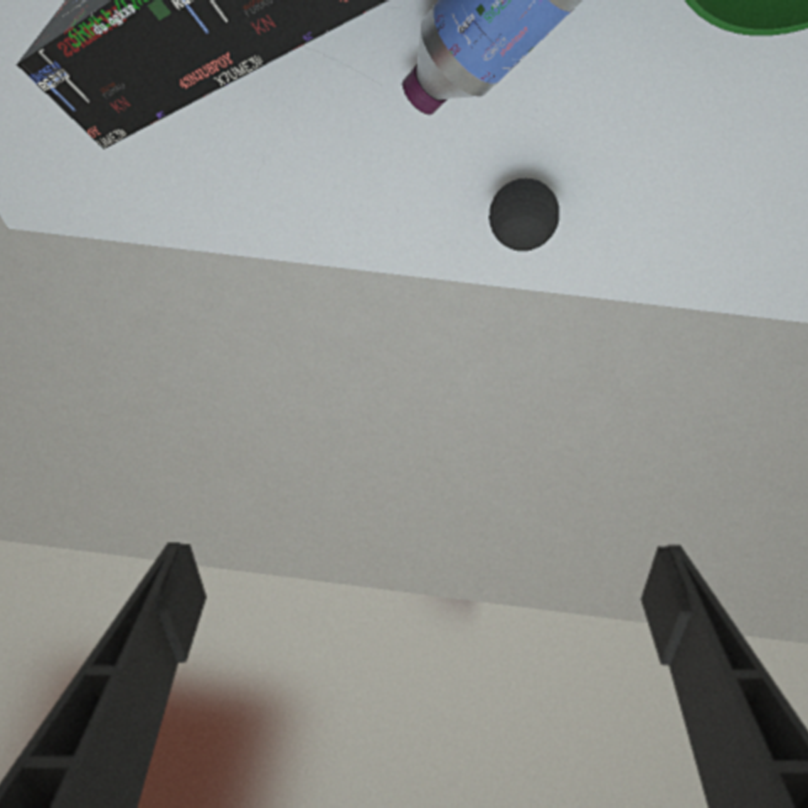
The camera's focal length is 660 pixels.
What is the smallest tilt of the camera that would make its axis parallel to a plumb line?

58°.

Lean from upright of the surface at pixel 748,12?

14°.

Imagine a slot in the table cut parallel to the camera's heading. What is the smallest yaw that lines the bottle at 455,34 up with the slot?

33°.

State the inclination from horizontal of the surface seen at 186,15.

0°.

